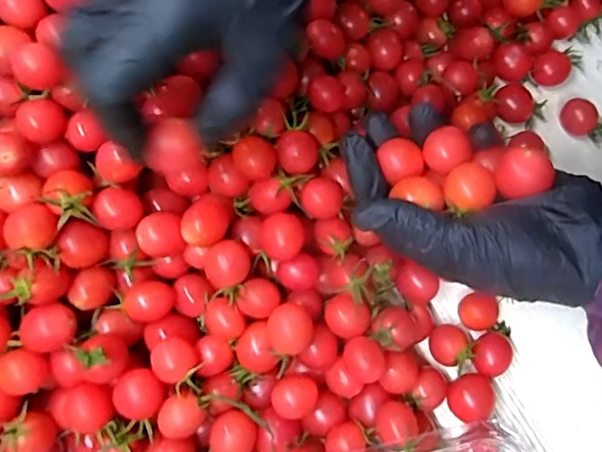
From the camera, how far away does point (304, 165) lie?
1.071ft

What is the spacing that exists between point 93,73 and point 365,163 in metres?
0.126

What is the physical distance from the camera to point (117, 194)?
0.327 meters

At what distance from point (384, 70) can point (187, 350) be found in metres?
0.219

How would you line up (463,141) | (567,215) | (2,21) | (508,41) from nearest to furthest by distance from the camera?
(567,215), (463,141), (2,21), (508,41)

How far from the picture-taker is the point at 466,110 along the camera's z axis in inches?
14.51

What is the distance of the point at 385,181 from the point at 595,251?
0.104m

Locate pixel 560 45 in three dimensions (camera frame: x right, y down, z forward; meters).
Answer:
(0.204, -0.142, 0.408)

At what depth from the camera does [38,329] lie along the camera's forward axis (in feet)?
1.061

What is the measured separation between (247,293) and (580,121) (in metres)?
0.263

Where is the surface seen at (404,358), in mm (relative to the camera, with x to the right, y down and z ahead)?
(63, 78, 337)

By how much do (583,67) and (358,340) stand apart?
277mm

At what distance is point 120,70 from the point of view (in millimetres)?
206

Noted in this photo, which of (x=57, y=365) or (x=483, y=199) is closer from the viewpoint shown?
(x=483, y=199)

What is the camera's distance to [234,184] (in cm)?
33.1

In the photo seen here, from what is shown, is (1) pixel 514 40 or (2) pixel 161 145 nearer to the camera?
(2) pixel 161 145

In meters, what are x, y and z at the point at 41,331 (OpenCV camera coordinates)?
(-0.134, 0.054, 0.324)

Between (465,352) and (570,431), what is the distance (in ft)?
0.298

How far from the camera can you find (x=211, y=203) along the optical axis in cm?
32.2

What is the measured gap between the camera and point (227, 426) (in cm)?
33.5

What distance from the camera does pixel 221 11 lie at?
0.210 m

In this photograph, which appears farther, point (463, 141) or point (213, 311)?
point (213, 311)

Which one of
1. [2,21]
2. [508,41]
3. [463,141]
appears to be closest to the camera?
[463,141]
